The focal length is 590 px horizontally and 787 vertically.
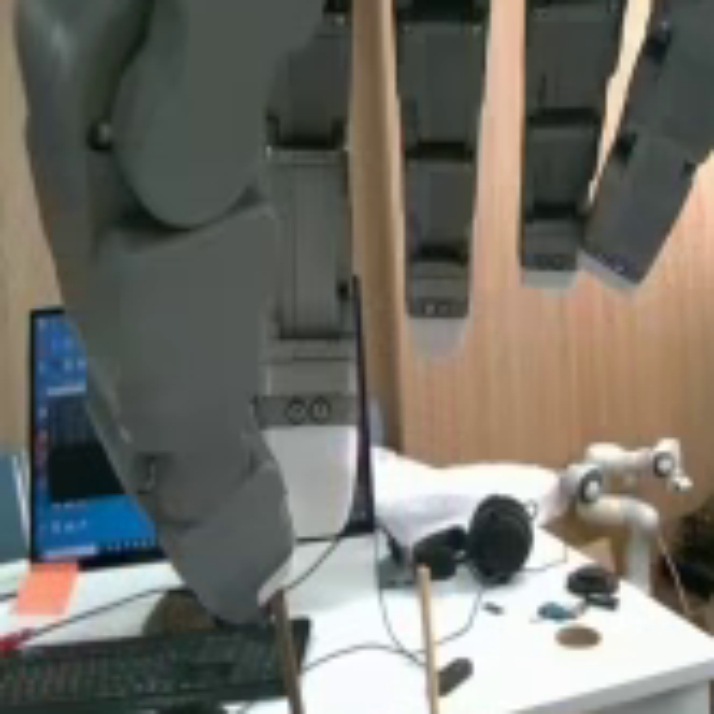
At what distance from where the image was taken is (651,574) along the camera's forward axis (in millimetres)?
2789

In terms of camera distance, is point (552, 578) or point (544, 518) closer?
point (552, 578)

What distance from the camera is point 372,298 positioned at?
273.0 centimetres

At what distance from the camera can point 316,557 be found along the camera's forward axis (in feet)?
3.826

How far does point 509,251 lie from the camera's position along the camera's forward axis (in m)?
2.645

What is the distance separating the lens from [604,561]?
207.2cm

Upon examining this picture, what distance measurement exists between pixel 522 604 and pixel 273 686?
1.251 ft

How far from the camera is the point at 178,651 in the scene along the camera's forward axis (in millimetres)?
832

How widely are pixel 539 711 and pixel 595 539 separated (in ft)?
7.527

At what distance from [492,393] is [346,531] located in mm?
1778

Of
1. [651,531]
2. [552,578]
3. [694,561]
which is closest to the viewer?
[552,578]

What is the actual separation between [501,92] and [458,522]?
2.022 m

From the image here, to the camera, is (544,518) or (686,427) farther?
(686,427)

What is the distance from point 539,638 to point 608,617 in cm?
11.1

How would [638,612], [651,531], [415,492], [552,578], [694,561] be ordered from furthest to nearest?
[694,561] > [651,531] > [415,492] > [552,578] > [638,612]

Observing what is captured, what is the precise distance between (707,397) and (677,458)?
0.544 meters

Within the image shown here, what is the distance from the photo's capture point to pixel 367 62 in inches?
107.14

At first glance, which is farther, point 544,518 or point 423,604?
point 544,518

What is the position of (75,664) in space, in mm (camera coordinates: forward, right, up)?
(834, -385, -318)

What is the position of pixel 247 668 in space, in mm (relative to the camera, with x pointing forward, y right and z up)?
(767, -140, -302)

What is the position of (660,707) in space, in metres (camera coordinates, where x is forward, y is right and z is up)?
(0.676, 0.363, -0.317)

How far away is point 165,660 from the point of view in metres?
0.812

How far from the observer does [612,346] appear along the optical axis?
2.795 meters
